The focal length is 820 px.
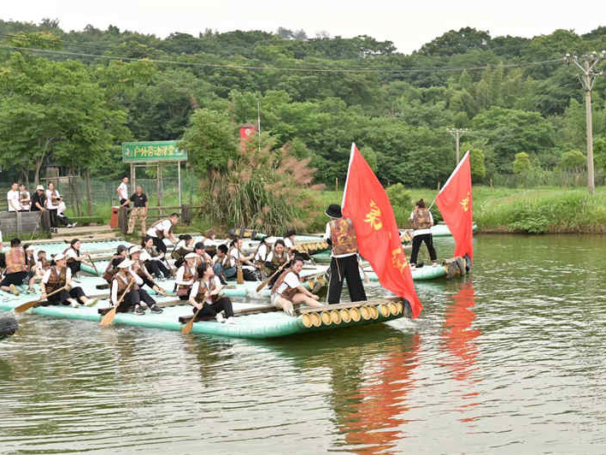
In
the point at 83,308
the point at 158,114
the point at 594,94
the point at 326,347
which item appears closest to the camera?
the point at 326,347

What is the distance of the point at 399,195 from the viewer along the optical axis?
36.9 meters

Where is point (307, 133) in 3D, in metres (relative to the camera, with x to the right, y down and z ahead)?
(0.28, -6.12, 53.72)

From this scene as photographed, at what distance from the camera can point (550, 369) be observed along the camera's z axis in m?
10.8

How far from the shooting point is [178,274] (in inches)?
593

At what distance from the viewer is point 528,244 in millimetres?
28367

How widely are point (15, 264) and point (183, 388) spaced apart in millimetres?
8345

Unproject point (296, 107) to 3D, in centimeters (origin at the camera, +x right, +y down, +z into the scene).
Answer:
(-45, -786, 5375)

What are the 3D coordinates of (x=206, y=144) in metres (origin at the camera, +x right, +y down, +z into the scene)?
(-3.39, -2.92, 28.80)

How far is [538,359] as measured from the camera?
11365mm

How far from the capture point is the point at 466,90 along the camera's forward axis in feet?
249

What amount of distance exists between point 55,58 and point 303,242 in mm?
44636

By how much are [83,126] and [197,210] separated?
5.19 metres

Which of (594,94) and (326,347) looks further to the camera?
(594,94)

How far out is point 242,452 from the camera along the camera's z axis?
7.77 metres

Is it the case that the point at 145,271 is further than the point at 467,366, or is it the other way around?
the point at 145,271

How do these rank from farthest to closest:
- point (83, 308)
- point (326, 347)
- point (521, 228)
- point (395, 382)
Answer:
point (521, 228), point (83, 308), point (326, 347), point (395, 382)

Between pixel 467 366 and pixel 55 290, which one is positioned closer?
pixel 467 366

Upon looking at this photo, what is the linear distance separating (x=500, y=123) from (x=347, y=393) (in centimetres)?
5559

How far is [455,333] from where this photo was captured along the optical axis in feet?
43.7

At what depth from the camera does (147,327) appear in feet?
46.1

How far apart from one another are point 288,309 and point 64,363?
147 inches

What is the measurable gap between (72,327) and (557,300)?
9.37m
